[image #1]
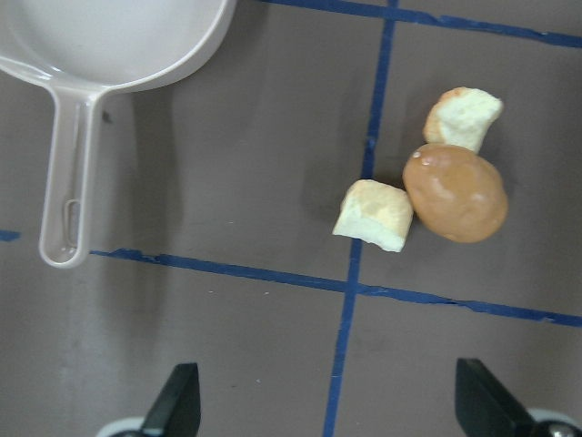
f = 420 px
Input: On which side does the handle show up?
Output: Left
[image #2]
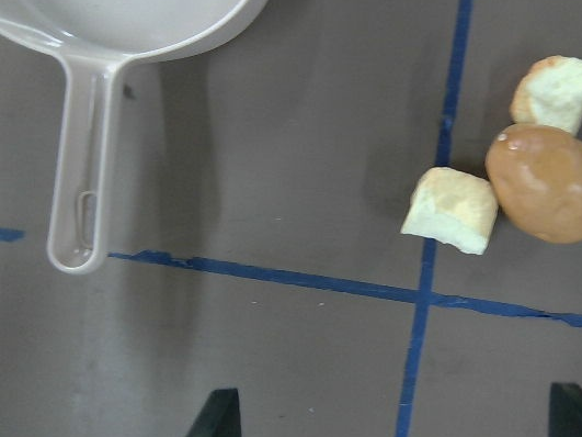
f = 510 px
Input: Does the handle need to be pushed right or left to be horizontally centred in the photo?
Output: Right
